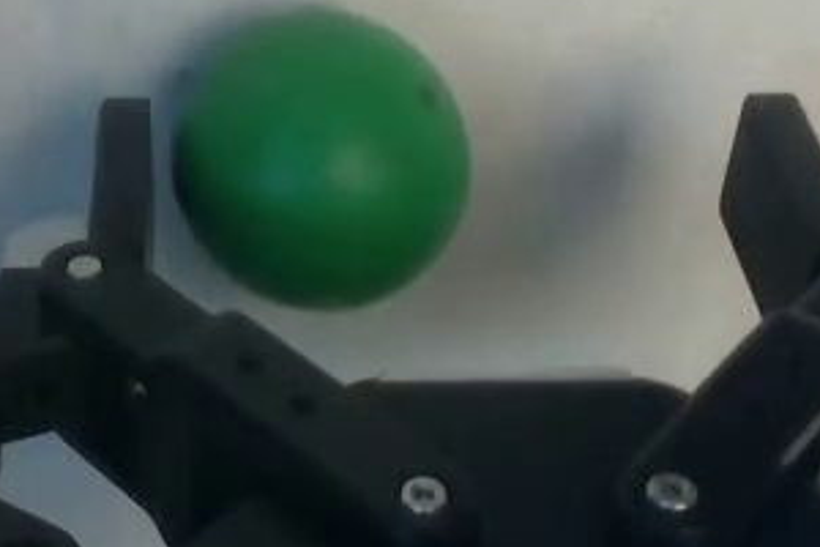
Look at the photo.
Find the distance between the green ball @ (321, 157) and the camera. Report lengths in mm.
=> 227 mm.
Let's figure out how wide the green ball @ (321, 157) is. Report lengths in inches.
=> 1.7 in.
